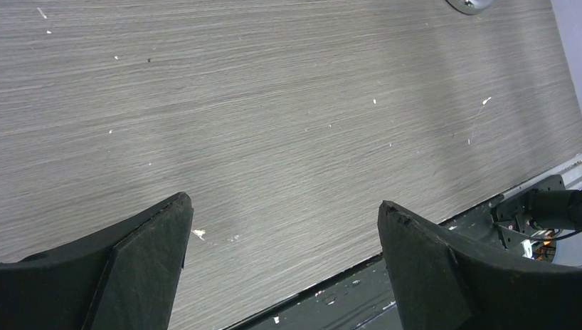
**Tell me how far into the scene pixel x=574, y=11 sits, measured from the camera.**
621 mm.

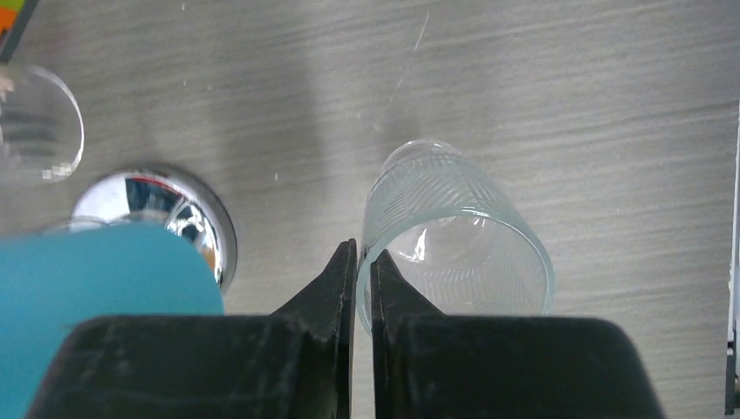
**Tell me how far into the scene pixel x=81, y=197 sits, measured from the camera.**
319 mm.

